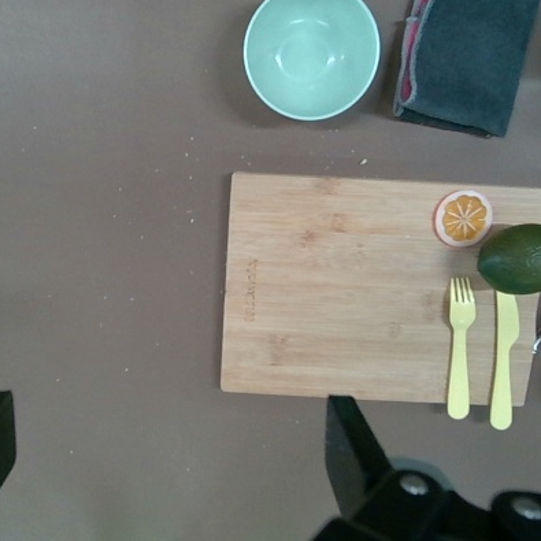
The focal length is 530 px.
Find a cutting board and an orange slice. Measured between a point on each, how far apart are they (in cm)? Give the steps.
Cutting board: at (338, 273), depth: about 54.2 cm
Orange slice: at (463, 212), depth: about 52.1 cm
Offset in the image plane: about 13.4 cm
Depth offset = 54.2 - 52.1 = 2.1 cm
Straight-line distance = sqrt(offset in the image plane^2 + depth offset^2) = sqrt(13.4^2 + 2.1^2) = 13.6 cm
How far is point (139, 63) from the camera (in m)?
0.524
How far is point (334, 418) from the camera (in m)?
0.136
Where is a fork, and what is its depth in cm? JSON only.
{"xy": [460, 286], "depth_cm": 53.5}
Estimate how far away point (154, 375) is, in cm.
58.9
